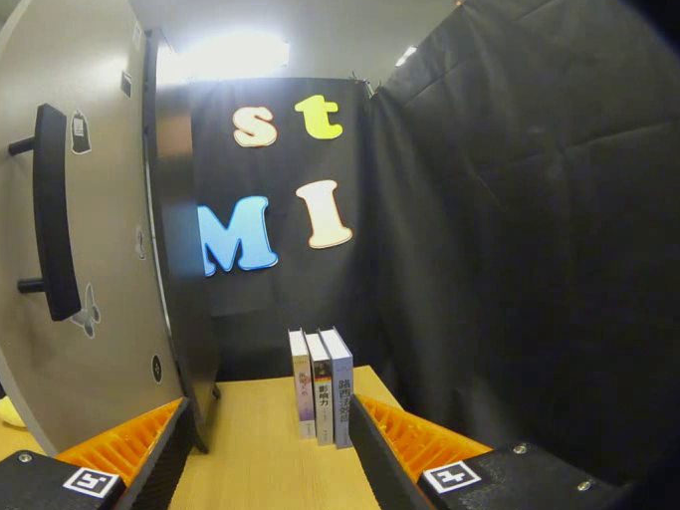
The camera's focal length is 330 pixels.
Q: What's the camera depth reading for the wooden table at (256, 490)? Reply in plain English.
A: The wooden table at (256, 490) lies at roughly 35.4 centimetres from the camera.
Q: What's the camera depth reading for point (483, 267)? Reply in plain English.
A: Point (483, 267) lies at roughly 81.1 centimetres from the camera.
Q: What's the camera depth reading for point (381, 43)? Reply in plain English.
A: Point (381, 43) lies at roughly 230.5 centimetres from the camera.
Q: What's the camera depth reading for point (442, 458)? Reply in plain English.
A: Point (442, 458) lies at roughly 8.8 centimetres from the camera.
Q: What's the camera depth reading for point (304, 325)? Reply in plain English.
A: Point (304, 325) lies at roughly 105.6 centimetres from the camera.
